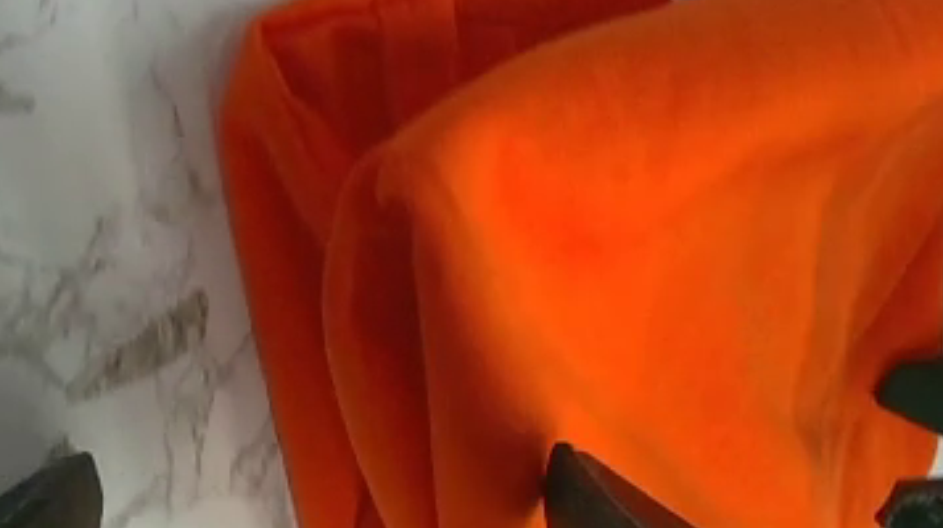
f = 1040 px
Input: Tell me how far into the scene the orange cloth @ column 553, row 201 sits, measured from the camera.
A. 2.8 inches
B. 6.0 inches
Output: B
Input: how much left or right till im lined up with the orange cloth
A. left: 1.4 inches
B. right: 1.4 inches
Output: B
